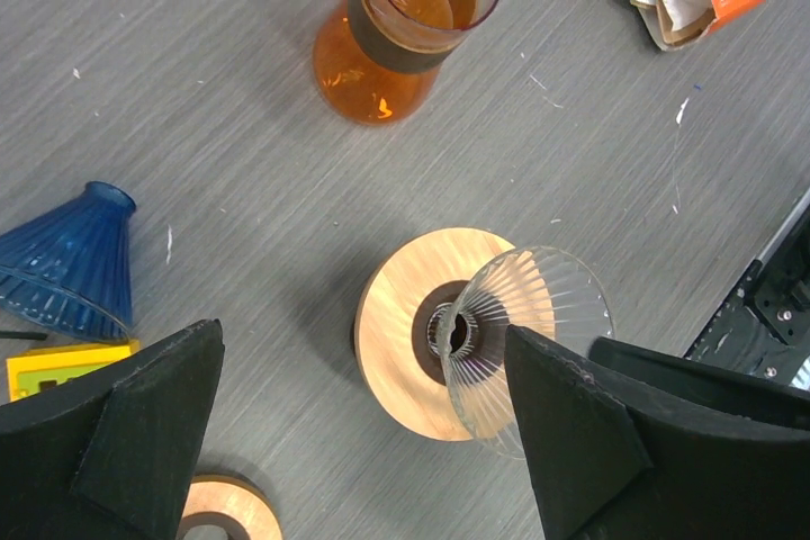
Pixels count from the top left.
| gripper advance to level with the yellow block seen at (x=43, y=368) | 0.052 meters |
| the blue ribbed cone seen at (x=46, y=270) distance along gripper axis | 0.069 meters |
